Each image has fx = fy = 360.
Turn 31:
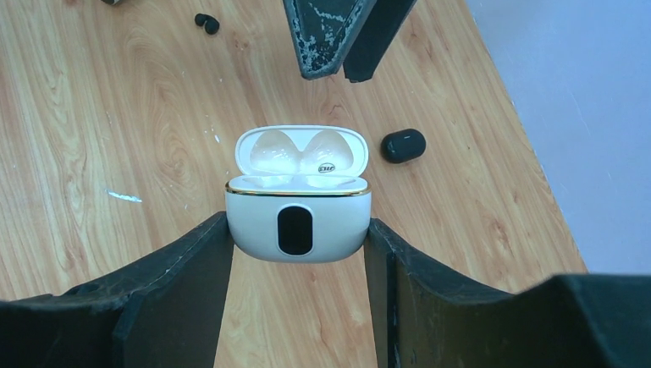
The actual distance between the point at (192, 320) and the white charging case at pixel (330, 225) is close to 2.1 inches.
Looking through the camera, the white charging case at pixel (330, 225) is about 5.0 inches away.
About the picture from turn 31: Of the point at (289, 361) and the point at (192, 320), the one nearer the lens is the point at (192, 320).
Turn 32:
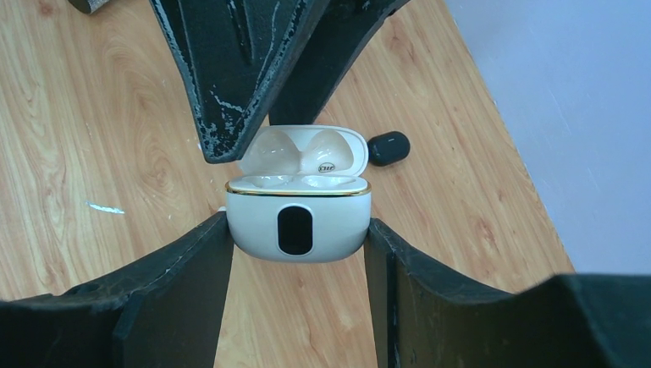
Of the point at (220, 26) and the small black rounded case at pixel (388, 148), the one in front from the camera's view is the point at (220, 26).
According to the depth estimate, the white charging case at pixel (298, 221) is 4.9 inches from the camera.
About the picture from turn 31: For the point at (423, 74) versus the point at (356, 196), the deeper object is the point at (423, 74).
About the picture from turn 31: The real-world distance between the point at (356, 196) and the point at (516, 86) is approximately 23.1 inches.
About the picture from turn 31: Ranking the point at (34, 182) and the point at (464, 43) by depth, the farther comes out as the point at (464, 43).
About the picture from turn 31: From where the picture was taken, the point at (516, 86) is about 23.6 inches away.
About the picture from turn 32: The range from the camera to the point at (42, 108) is 12.5 inches.
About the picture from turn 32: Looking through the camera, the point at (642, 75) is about 18.1 inches away.
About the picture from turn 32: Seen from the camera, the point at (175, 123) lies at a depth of 14.5 inches.
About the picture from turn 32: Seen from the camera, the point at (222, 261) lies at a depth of 5.0 inches.
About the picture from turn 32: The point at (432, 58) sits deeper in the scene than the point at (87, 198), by 10.4 inches.
